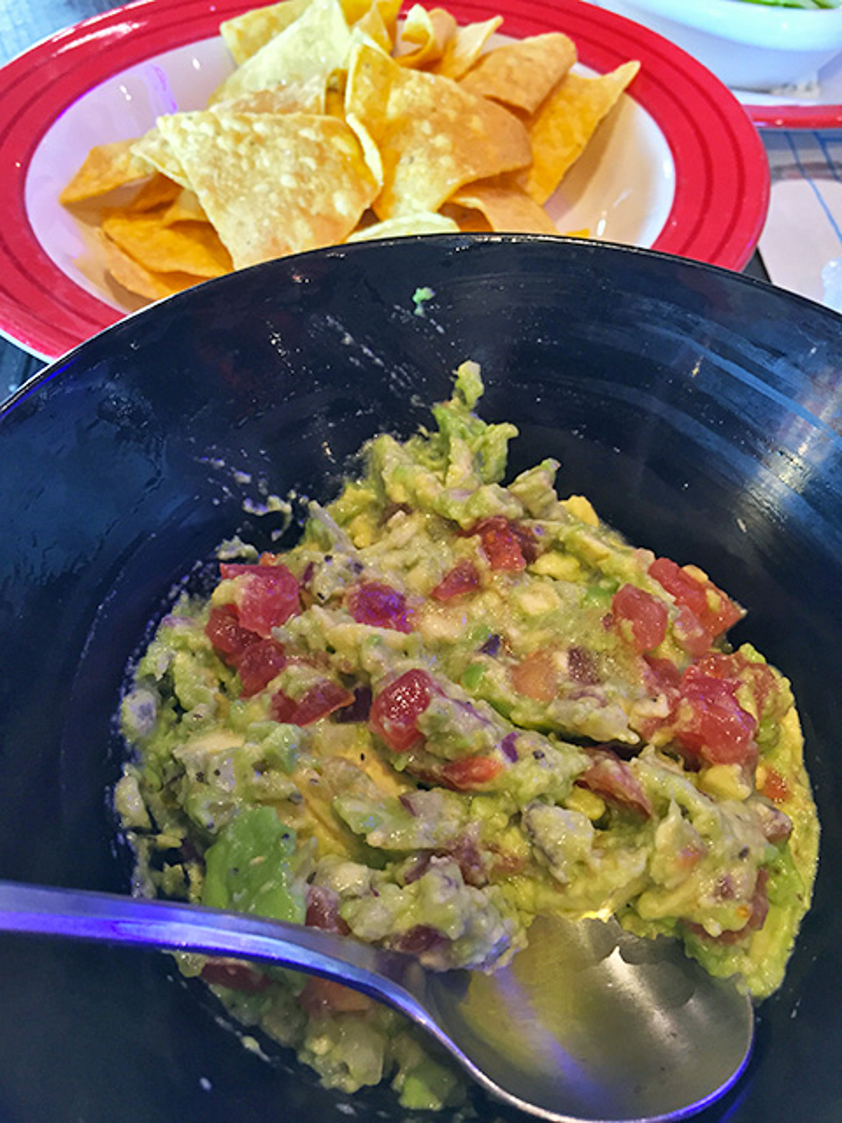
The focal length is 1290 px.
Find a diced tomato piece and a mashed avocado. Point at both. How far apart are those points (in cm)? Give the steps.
Diced tomato piece: pixel (714, 722), depth ≈ 23.3 cm
Mashed avocado: pixel (463, 748), depth ≈ 22.1 cm
Gap in the image plane ≈ 4.6 cm
Depth gap = 23.3 − 22.1 = 1.2 cm
Total distance = √(gap in the image plane² + depth gap²) = √(4.6² + 1.2²) = 4.8 cm
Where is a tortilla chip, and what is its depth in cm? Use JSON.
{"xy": [272, 179], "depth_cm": 34.8}
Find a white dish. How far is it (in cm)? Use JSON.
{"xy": [193, 90], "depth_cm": 39.8}
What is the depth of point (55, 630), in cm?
22.1
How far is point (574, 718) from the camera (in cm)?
22.9
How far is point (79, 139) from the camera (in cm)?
37.6
